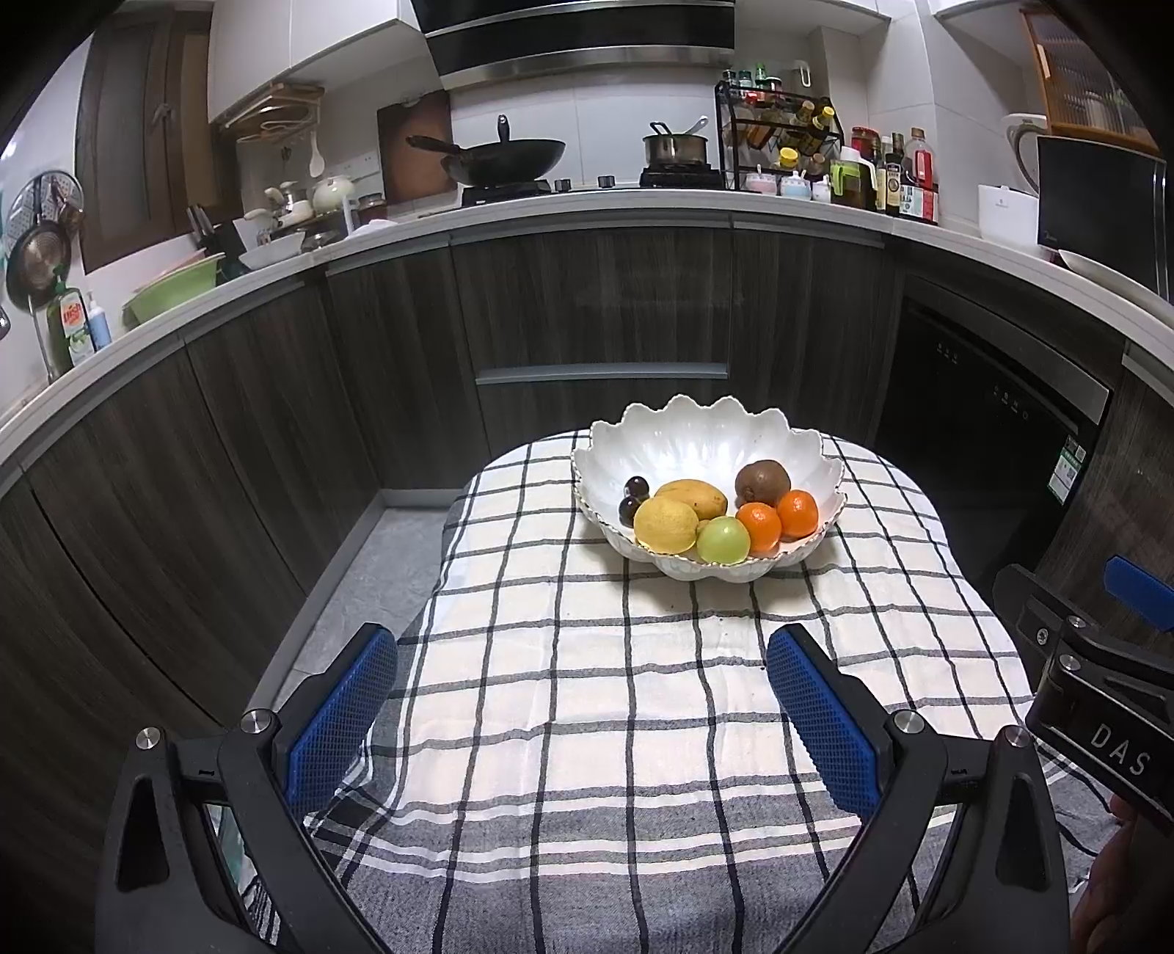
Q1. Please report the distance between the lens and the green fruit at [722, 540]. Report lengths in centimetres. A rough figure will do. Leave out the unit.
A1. 38

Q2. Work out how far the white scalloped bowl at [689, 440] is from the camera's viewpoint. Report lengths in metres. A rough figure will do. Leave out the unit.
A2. 0.55

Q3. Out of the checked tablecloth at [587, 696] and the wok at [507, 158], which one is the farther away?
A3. wok

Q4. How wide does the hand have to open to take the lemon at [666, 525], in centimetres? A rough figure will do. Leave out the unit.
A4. 6

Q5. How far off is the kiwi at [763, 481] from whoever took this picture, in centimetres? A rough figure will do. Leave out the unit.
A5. 43

